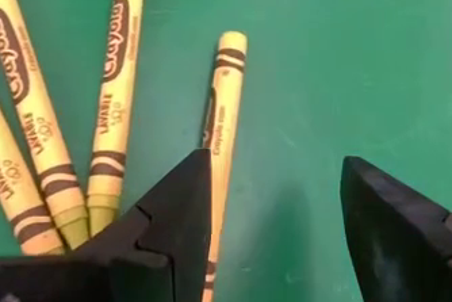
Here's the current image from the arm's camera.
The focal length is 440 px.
Input: If the gripper visits the yellow crayon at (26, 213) and then comes home, is the outward part of the trip rightward as seen from the wrist camera?
Output: no
Input: If the goal is to get the yellow crayon nearer the photo's vertical midline, should I tap its left or right side?
Output: left
